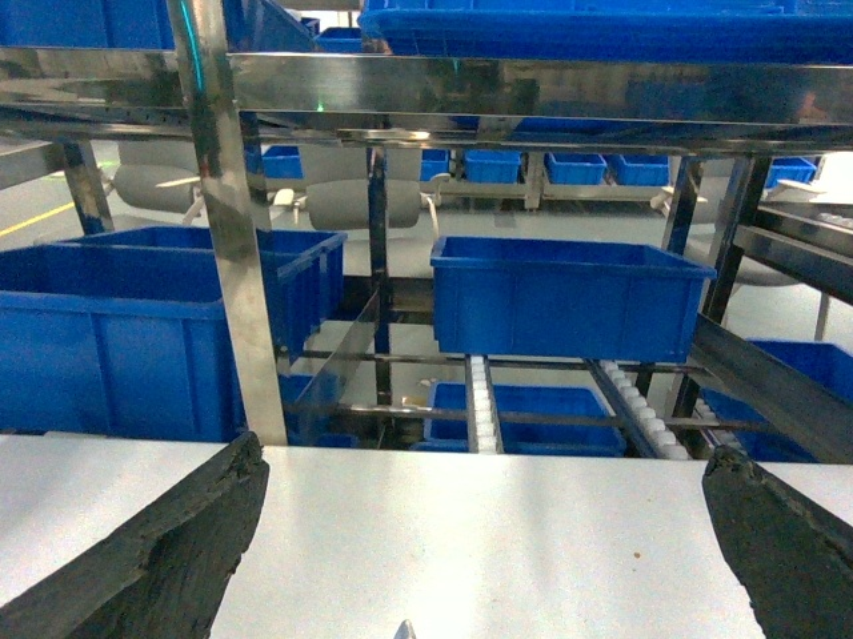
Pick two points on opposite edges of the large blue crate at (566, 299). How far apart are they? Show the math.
Actual span ≈ 44.1 cm
Opposite edges: (435, 293), (697, 305)
Span in pixels = √((697 − 435)² + (305 − 293)²) = 262 px
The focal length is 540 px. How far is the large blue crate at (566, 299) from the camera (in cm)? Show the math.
Distance from the camera = focal length × actual span ÷ span in pixels = 540 × 44.1 ÷ 262 = 90.9 cm
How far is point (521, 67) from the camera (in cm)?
35.9
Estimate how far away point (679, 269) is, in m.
0.88
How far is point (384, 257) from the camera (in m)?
1.16
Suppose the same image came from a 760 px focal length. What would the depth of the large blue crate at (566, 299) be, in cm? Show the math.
Distance from the camera = focal length × actual span ÷ span in pixels = 760 × 44.1 ÷ 262 = 127.9 cm
